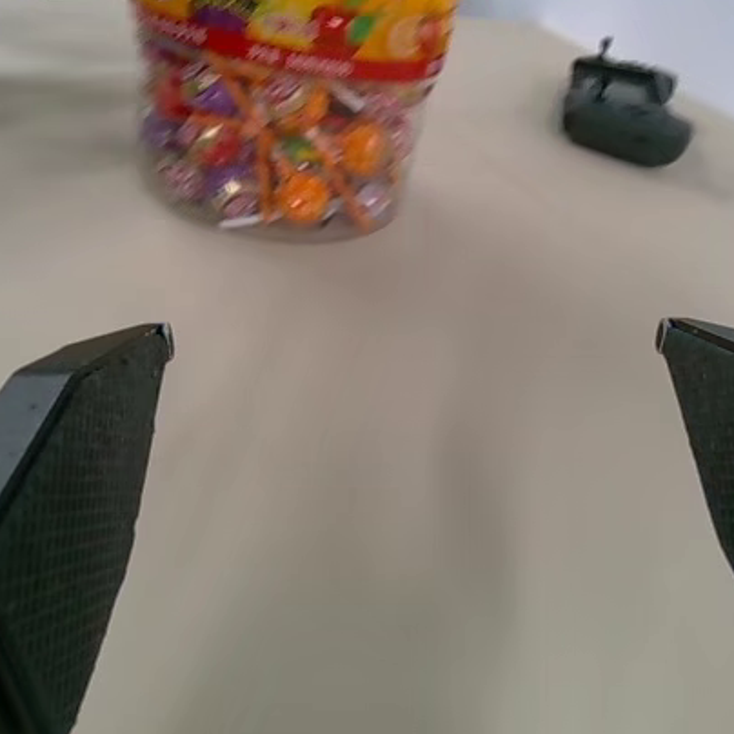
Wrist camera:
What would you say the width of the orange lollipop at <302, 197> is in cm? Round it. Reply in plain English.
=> 2 centimetres
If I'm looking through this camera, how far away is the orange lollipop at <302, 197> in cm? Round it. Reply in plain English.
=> I'd say 33 centimetres.
